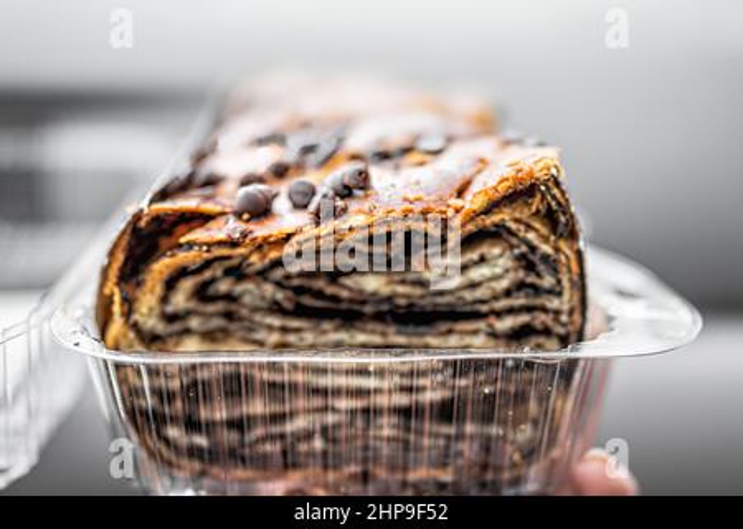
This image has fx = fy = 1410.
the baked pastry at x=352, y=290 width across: 105 mm.
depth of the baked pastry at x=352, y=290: 306 mm.
